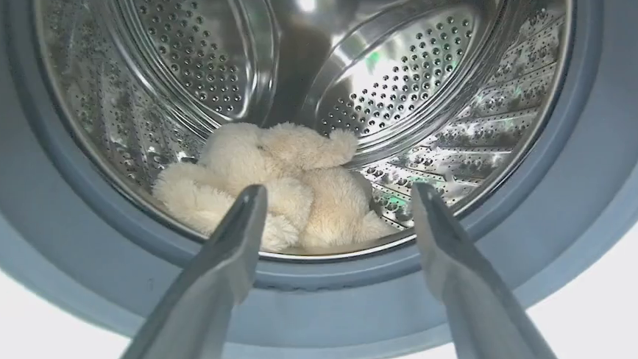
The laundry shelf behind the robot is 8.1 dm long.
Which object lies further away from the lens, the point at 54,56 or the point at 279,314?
The point at 279,314.

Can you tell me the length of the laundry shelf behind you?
8.1 dm

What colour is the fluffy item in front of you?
The fluffy item is cream or pale beige.

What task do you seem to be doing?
I seem to be reaching into a washing machine to take out or put in a soft, fluffy item.

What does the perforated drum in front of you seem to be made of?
Shiny metal

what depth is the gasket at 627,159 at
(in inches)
5.9 in.

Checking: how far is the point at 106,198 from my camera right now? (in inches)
9.7 in.

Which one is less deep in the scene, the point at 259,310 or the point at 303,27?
The point at 259,310.

